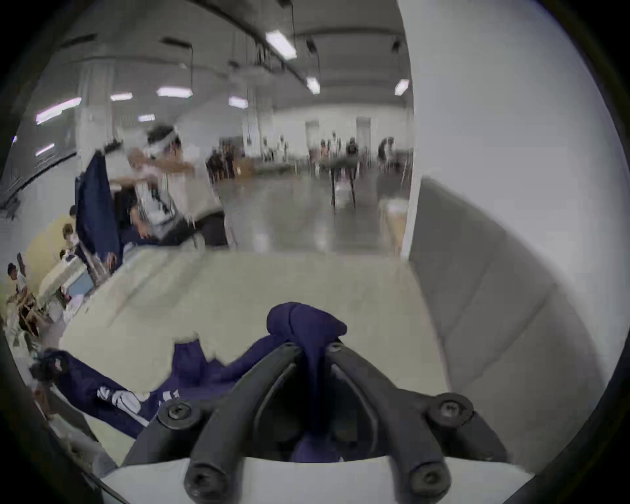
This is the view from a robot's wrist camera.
(1) depth of the surface at (385, 96)
Answer in meters. No need to be exact.
Solution: 4.90 m
(2) Give me the depth of the surface at (257, 301). Answer in meters. No need to be exact.
Solution: 0.67 m
(3) How much distance lies between the surface at (391, 228) and the surface at (416, 315), point to point? Answer in meters. No need to be exact.
Solution: 1.80 m
(4) please estimate depth for the surface at (353, 209)
Answer in meters. No need to be exact.
Solution: 2.93 m
(5) In terms of depth, which comes first from the camera: the surface at (416, 315) or the surface at (391, 228)?
Solution: the surface at (416, 315)
(6) How far apart, point to point, are the surface at (353, 209) and the surface at (437, 149)? Answer in meters. No need to be exact.
Solution: 2.29 m
